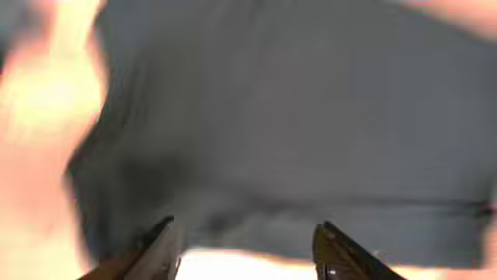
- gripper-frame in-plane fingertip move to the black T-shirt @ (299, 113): right by 5.9 cm; down by 3.0 cm
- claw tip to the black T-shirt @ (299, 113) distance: 22.2 cm
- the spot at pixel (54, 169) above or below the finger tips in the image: above
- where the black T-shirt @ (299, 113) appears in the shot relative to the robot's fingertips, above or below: above
